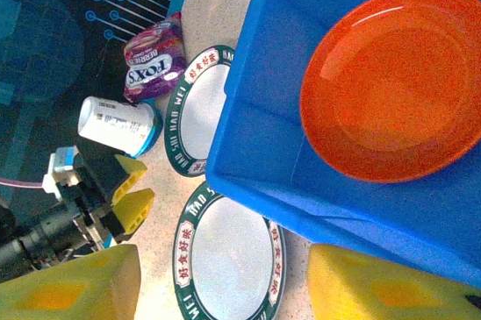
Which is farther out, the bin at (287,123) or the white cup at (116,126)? the white cup
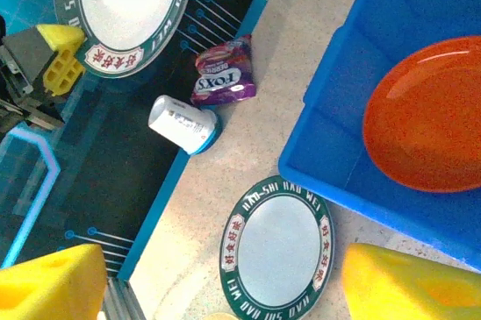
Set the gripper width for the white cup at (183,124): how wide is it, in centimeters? 7.2 centimetres
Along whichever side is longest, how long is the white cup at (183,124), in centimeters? 12.7 centimetres
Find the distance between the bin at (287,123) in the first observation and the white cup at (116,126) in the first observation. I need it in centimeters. 30.6 centimetres
